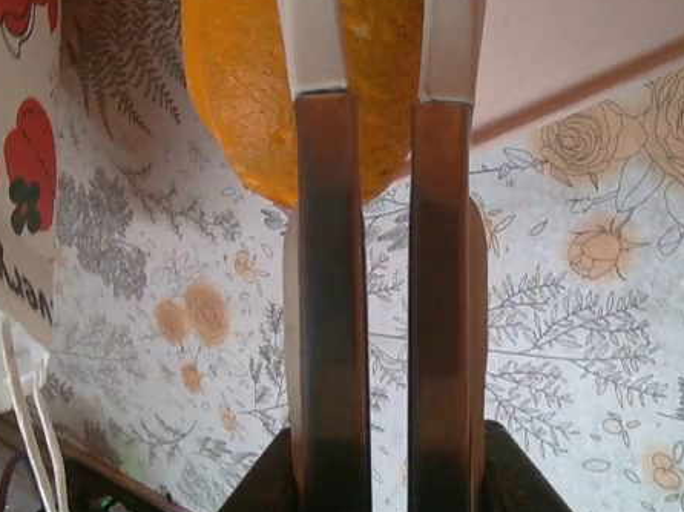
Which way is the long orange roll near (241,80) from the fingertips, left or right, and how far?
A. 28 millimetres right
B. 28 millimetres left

B

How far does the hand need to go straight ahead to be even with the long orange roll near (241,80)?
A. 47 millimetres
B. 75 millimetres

A

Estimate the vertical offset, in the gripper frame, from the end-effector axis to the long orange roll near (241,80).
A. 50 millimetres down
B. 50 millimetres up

B

